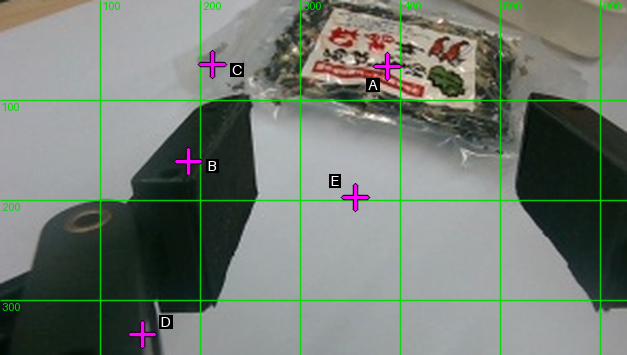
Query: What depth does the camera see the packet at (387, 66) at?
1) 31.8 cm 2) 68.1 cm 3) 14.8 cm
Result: 1
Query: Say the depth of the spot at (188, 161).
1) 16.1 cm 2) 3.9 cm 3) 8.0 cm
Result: 3
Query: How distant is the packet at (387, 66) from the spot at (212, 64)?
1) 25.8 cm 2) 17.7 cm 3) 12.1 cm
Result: 3
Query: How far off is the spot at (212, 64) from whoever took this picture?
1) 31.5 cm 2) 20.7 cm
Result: 1
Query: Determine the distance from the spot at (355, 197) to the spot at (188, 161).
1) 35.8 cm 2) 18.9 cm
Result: 2
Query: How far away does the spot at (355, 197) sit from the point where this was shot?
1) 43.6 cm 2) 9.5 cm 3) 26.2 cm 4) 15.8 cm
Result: 3
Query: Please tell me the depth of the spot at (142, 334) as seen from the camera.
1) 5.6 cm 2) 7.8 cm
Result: 1
